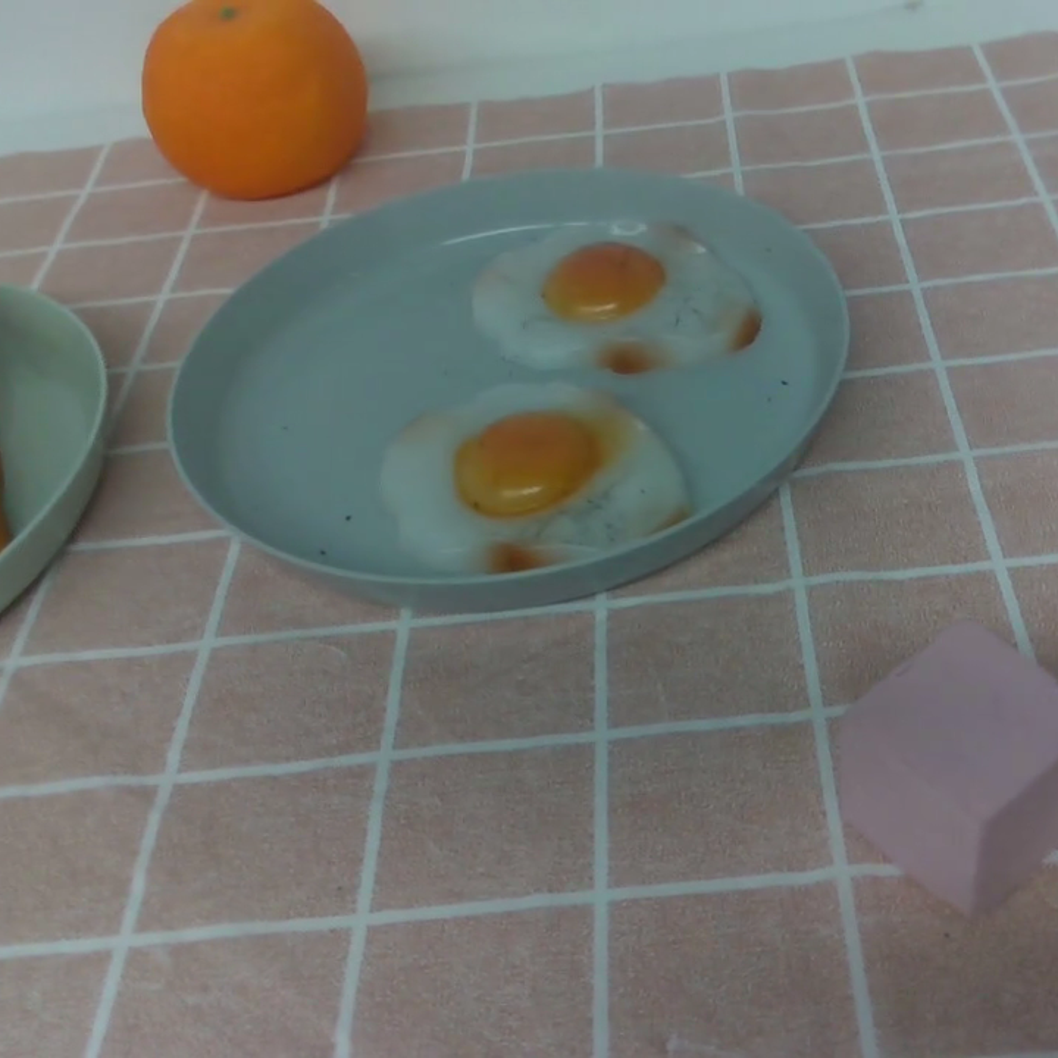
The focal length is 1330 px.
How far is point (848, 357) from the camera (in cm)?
37.7
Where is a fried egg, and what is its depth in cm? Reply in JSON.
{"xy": [619, 299], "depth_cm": 39.2}
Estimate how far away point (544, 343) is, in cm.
38.7
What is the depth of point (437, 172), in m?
0.481
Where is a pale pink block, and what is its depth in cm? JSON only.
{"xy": [972, 739], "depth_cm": 23.5}
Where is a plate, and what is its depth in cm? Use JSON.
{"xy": [338, 347], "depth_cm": 40.1}
